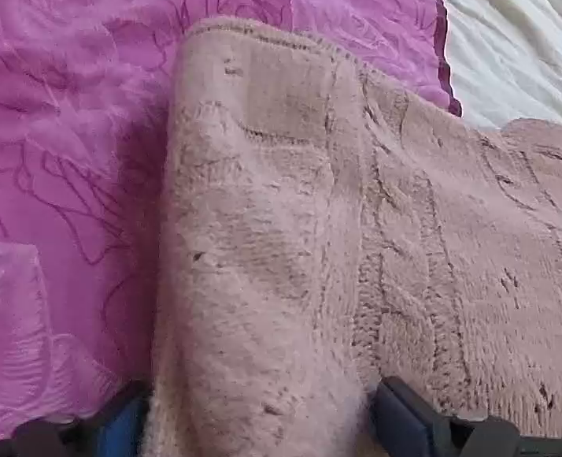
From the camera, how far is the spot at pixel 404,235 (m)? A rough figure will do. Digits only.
0.19
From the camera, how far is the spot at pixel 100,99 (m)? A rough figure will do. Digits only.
0.21
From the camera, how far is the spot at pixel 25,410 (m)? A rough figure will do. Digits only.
0.13
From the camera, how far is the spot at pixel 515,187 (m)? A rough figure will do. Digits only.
0.24
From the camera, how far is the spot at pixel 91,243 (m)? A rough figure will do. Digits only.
0.18
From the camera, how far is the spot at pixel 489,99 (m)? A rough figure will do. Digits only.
0.37
